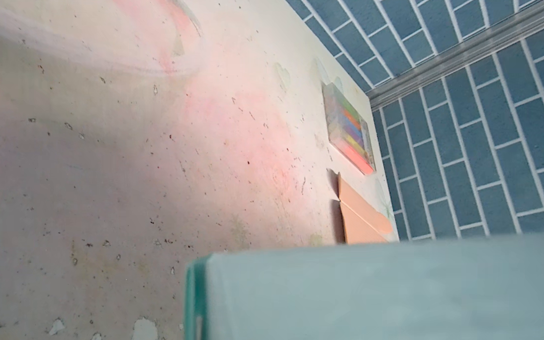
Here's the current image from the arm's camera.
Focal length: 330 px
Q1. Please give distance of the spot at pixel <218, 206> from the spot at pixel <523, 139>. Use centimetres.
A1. 68.1 centimetres

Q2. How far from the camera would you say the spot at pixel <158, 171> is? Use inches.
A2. 9.4 inches

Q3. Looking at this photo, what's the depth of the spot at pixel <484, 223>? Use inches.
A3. 29.0 inches

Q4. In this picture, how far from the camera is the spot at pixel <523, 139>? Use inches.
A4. 29.7 inches

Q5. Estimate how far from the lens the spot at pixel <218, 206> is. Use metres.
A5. 0.286 metres

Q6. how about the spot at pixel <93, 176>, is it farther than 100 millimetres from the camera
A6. yes

